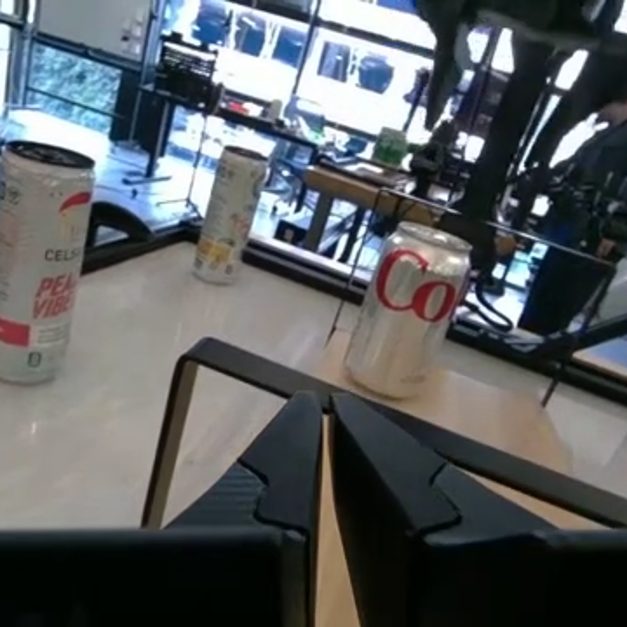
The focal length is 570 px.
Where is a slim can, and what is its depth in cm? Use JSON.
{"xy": [241, 171], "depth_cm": 63.9}
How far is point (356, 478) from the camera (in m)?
0.082
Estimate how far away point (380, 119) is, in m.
3.060
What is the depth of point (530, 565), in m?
0.038
